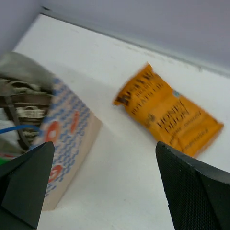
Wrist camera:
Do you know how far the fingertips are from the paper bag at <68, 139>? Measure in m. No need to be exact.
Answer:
~0.24 metres.
